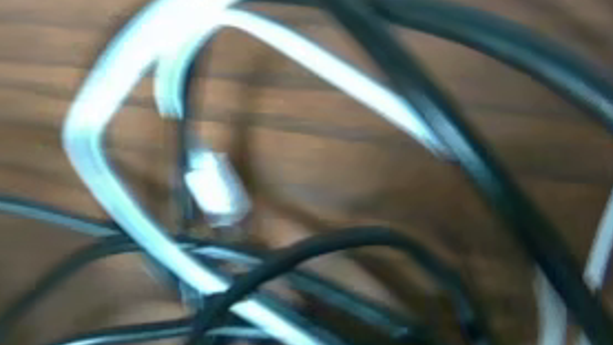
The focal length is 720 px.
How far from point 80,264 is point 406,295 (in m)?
0.094

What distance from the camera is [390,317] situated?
17.8cm

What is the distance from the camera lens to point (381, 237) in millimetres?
182

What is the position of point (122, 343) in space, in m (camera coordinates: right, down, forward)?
(-0.052, 0.049, 0.196)

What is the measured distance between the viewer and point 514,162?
0.179 m

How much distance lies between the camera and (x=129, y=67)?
0.215 m

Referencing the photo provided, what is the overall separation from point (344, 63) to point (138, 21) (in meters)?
0.066

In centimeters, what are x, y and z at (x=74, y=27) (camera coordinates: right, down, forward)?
(-7.3, -4.6, 22.4)

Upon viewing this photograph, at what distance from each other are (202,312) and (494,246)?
0.074 meters

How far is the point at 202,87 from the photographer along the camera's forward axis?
206 millimetres

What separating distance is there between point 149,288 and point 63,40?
0.086 m

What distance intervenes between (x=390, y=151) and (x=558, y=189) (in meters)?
0.039

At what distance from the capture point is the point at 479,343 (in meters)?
0.172

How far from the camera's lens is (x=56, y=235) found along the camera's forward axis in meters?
0.210

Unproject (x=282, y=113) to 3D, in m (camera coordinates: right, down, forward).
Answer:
(-0.007, -0.015, 0.198)

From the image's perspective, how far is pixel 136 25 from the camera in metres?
0.217

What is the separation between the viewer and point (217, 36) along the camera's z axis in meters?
0.208
